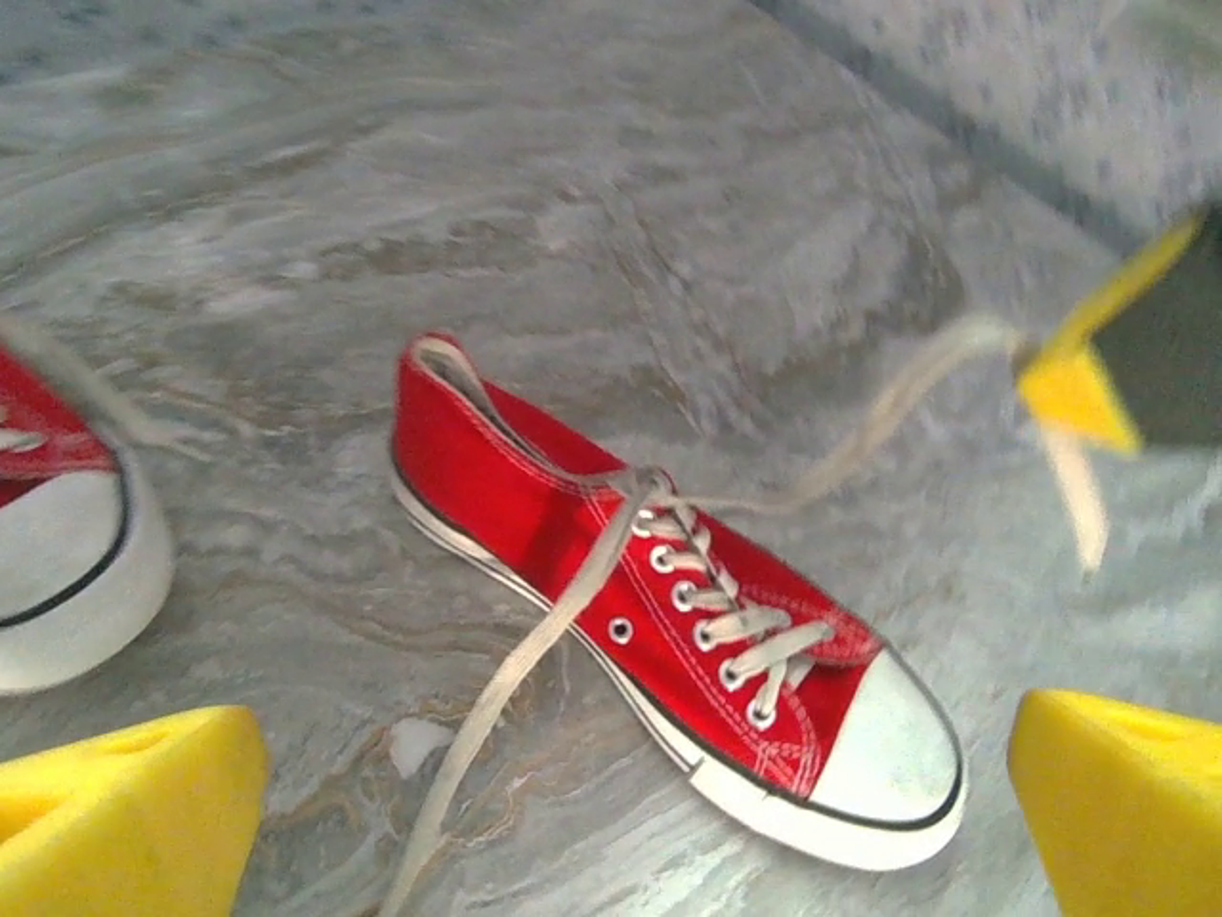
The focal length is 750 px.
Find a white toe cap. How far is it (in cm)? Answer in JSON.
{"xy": [892, 763], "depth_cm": 24.3}
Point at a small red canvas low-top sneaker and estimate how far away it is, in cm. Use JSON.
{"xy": [86, 554], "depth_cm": 22.3}
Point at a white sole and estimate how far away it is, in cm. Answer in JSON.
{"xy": [62, 644], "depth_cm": 21.4}
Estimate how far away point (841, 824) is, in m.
0.236
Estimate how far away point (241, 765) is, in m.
0.090
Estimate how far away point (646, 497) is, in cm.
24.3
